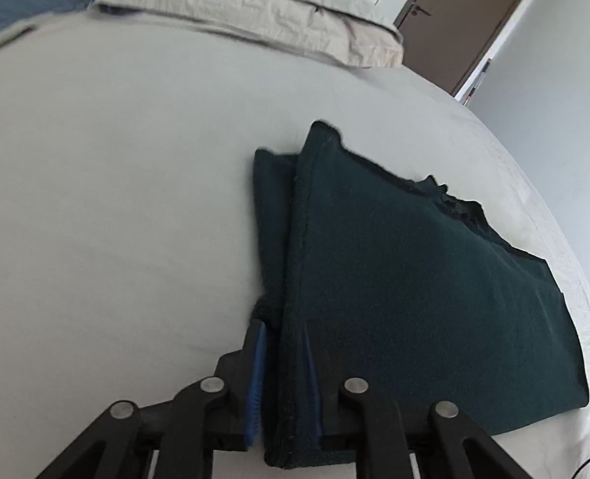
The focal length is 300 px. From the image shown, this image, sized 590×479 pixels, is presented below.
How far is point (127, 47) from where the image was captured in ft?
1.050

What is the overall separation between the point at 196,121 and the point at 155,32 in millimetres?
324

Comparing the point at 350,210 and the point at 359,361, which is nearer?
the point at 359,361

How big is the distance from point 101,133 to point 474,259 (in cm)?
35.6

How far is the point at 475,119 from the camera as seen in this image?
3.536ft

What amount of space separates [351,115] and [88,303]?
40.2cm

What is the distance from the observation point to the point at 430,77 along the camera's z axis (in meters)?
2.280

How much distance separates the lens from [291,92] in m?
0.378

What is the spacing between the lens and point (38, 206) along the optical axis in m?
0.140

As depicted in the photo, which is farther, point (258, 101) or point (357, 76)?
point (357, 76)

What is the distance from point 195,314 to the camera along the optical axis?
0.483 ft

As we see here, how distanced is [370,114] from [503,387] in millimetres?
423

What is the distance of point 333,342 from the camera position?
5.98 inches

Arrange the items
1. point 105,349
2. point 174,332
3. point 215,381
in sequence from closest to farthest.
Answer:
point 215,381 → point 105,349 → point 174,332

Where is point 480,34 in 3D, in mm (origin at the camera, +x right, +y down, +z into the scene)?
(1717, -1884, 1857)

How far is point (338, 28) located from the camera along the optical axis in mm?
518

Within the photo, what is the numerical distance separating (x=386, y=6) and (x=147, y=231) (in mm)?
2681

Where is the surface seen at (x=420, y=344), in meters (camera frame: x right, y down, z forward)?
(0.081, 0.066, 0.171)

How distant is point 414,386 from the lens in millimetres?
152

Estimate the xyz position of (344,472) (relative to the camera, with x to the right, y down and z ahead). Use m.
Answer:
(0.028, 0.122, 0.120)

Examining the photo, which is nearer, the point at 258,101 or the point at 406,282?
the point at 406,282

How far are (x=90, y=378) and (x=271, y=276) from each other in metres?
0.113

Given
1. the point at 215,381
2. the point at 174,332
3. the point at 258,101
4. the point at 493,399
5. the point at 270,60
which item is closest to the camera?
the point at 215,381
